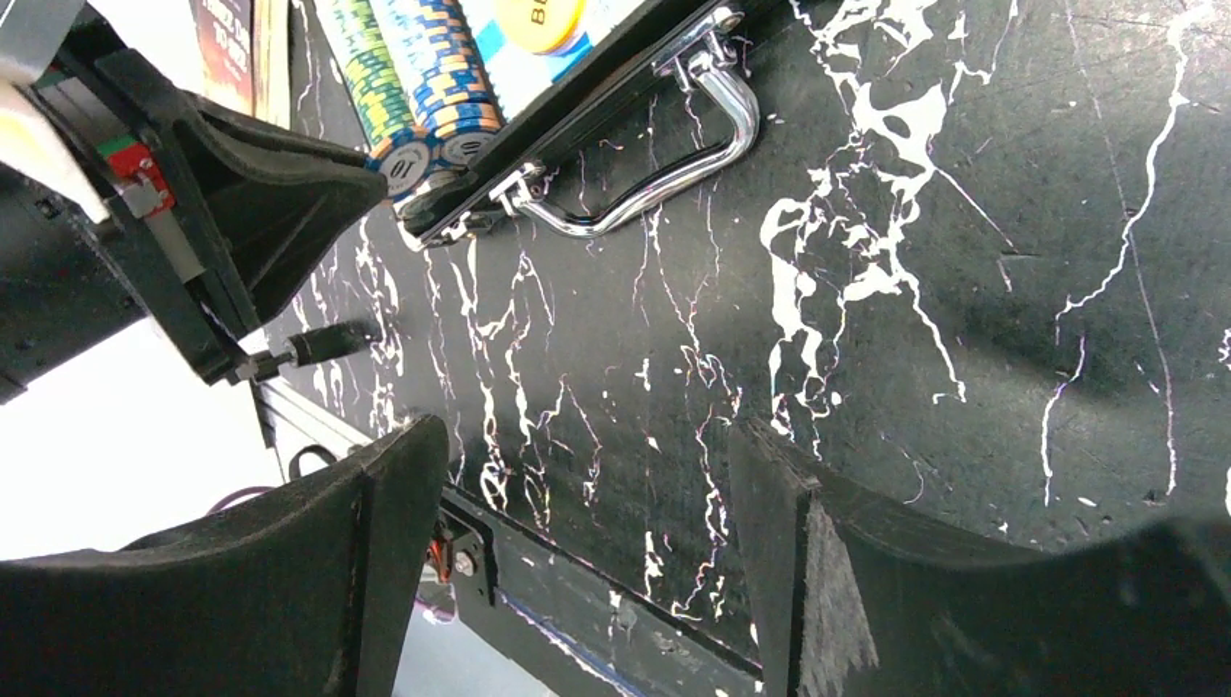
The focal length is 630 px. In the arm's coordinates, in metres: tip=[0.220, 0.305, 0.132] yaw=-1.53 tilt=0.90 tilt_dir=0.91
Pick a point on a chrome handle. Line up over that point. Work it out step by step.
Chrome handle: pixel (707, 71)
Spot straight below the gripper: (814, 325)
Gap right in the image ≈ -0.029 m
Gap up in the image ≈ 0.084 m
Image right, in the arm's axes = (cos(yaw), sin(yaw)) = (cos(-1.53), sin(-1.53)) = (0.041, -0.999)
Image up, in the arm's axes = (-sin(yaw), cos(yaw)) = (0.999, 0.041)
Move = gap right × image right + gap up × image up = -0.029 × (0.041, -0.999) + 0.084 × (0.999, 0.041) = (0.083, 0.032) m
New position = tip + move = (0.220, 0.305) + (0.083, 0.032) = (0.303, 0.337) m
Length of the move = √(0.083² + 0.032²) = 0.089 m
Lined up already (within 0.02 m)? 0.089 ≥ 0.02, so no
